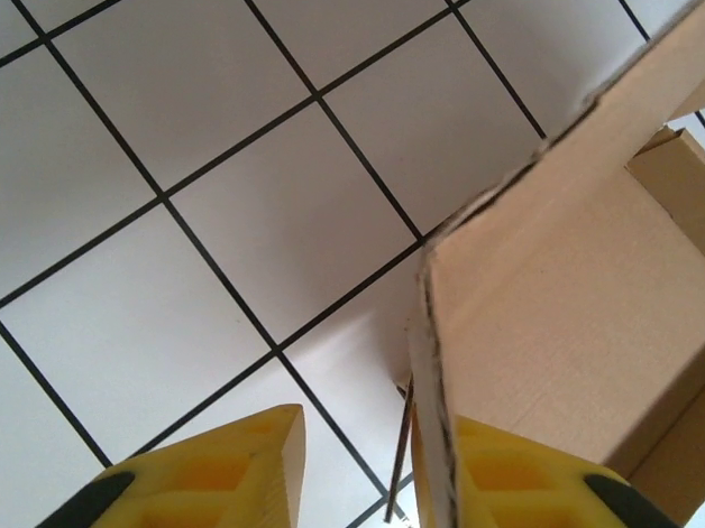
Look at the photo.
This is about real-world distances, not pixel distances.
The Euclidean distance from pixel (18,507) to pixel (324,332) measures 17.0 cm.
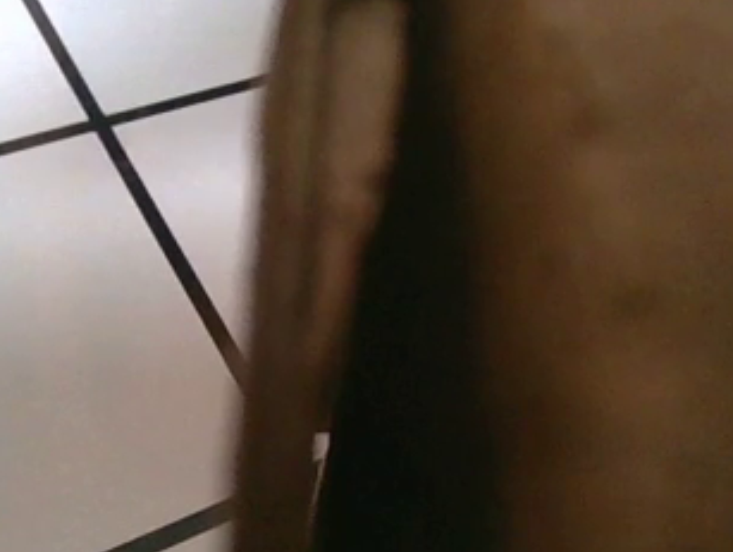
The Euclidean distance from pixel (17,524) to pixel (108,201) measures 7.6 cm.
